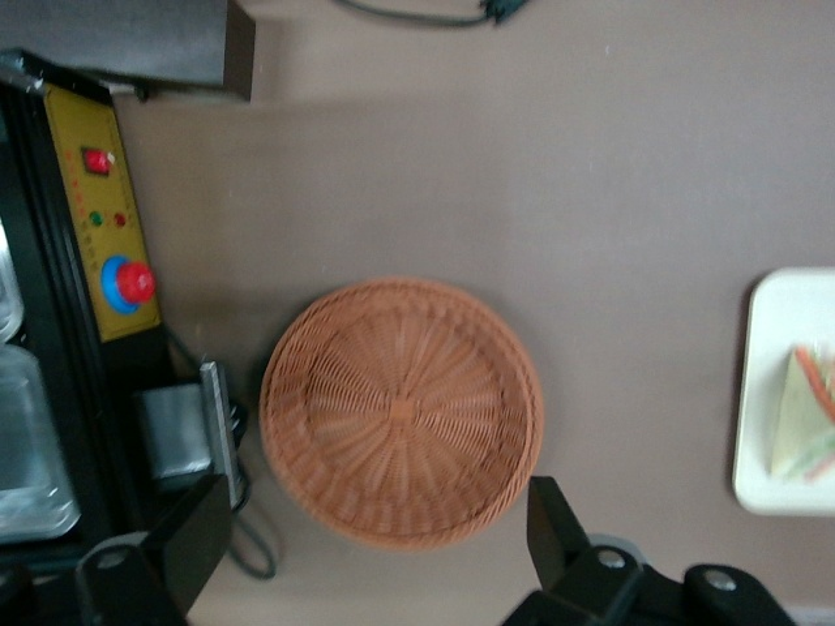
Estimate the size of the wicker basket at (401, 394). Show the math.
Physical size: about 28.8 cm
Opposite edges: (261, 414), (542, 414)
Size in pixels = 542 - 261 = 281 px
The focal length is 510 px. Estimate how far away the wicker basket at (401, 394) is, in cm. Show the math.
Distance from the camera = focal length * physical size / size in pixels = 510 * 28.8 / 281 = 52.3 cm
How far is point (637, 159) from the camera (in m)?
0.516
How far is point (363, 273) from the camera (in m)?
0.552
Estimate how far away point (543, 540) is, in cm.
12.6
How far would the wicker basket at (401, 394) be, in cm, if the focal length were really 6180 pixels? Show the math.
Distance from the camera = focal length * physical size / size in pixels = 6180 * 28.8 / 281 = 633.4 cm
